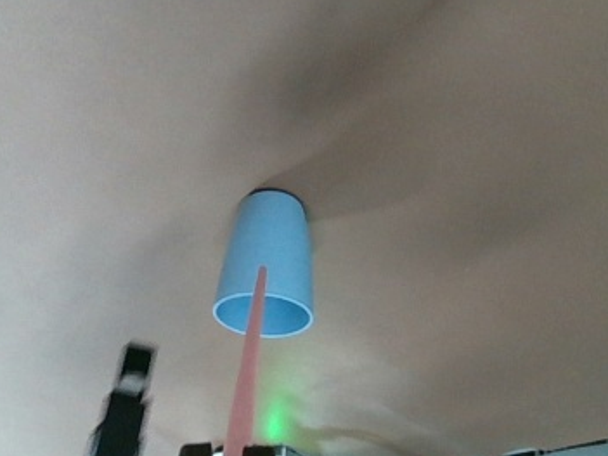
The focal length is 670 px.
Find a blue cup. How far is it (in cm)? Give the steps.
Location: (271, 238)
Opposite edges: (224, 263), (310, 263)
Apparent size = 310 - 224 = 86 px
Real size ≈ 6.9 cm
Distance from the camera = focal length · real size / apparent size = 670 · 6.9 / 86 = 53.8 cm
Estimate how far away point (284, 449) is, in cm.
109.7
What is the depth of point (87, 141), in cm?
55.0
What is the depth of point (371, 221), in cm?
58.4
